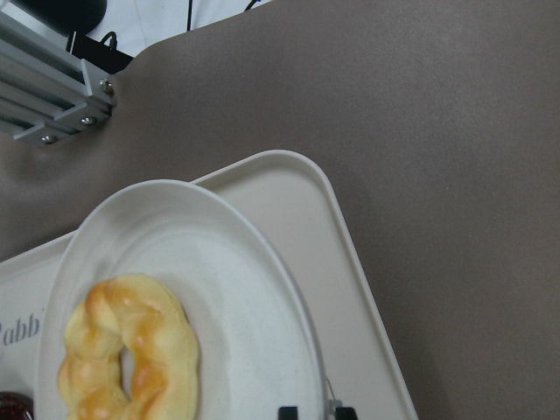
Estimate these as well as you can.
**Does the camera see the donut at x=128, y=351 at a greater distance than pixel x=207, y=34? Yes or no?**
no

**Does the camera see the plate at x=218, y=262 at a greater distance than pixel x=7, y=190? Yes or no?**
no

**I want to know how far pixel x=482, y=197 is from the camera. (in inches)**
It's 8.3 in away.

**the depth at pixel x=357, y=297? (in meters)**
It's about 0.221 m away.

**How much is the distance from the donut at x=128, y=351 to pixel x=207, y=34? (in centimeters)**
I'd say 20.0 cm.

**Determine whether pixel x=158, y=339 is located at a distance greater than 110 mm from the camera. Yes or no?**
yes

